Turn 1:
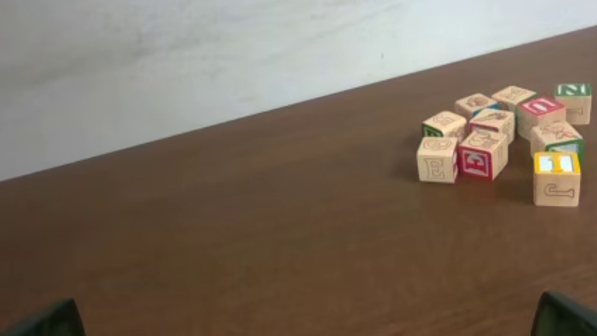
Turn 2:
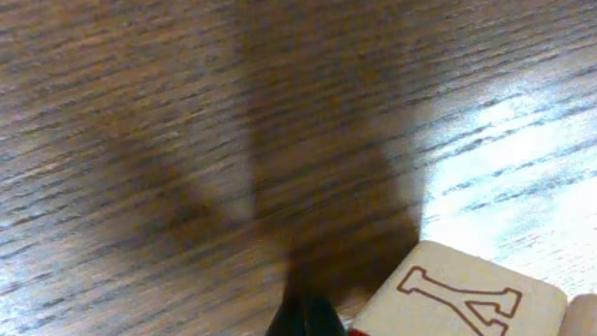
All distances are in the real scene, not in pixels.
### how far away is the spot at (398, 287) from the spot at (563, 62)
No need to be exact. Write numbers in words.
Six centimetres

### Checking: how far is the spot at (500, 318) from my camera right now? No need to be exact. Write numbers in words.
Eight centimetres

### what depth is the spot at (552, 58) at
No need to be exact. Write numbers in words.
Nine centimetres

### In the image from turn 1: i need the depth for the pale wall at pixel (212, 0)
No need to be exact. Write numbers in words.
Fifty-five centimetres

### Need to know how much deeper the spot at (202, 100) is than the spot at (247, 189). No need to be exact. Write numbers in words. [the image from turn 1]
Fourteen centimetres

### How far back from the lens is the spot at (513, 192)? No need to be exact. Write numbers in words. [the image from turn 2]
Ten centimetres

